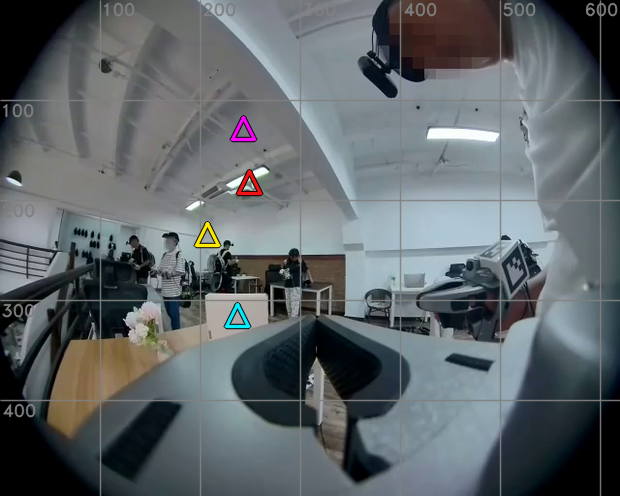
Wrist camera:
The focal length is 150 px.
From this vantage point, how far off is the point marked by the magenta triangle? Approx. 6.6 ft.
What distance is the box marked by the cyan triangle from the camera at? Approx. 1.7 ft.
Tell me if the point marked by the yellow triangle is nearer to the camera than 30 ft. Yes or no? Yes.
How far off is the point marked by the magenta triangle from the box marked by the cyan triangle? Approx. 9.5 ft.
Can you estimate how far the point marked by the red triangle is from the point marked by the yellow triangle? Approx. 11.7 ft.
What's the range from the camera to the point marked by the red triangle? Approx. 10.0 ft.
